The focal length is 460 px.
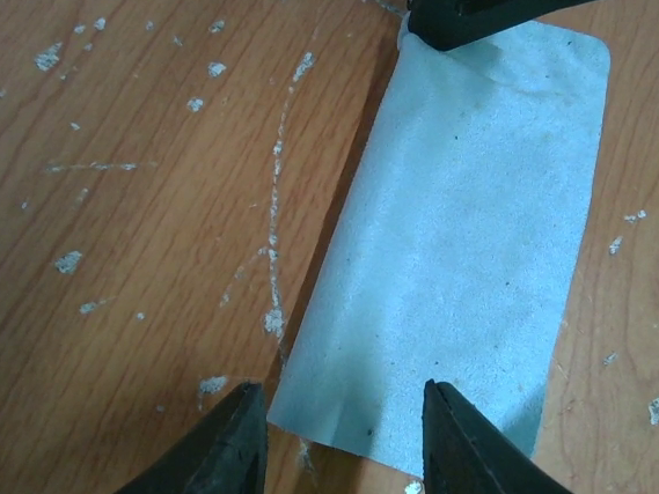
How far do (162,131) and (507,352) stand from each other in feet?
0.36

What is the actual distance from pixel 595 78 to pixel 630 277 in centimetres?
6.4

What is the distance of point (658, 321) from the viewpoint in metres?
0.13

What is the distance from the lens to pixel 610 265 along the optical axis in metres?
0.13

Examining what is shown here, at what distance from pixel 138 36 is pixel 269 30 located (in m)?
0.04

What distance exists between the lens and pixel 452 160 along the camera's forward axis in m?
0.13

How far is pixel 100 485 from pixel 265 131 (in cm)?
9.5

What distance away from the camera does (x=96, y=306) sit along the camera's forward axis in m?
0.11

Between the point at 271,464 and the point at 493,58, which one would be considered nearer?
the point at 271,464

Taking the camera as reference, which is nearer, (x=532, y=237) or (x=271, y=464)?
(x=271, y=464)

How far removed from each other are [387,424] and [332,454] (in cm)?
1.5

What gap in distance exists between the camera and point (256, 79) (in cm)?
12.8

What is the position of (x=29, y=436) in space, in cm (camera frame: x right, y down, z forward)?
(-6.8, 4.3, 10.3)

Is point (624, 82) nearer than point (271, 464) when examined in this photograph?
No

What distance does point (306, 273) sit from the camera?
0.389ft

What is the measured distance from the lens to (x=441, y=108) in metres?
0.13

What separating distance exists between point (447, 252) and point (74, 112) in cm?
10.6

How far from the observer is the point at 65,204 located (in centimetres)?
11.4

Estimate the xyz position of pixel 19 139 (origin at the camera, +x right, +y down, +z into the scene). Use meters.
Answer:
(-0.079, -0.027, 0.116)

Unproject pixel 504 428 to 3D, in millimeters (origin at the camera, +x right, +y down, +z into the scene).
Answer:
(45, 47, 116)

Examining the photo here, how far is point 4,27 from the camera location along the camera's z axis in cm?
12.1
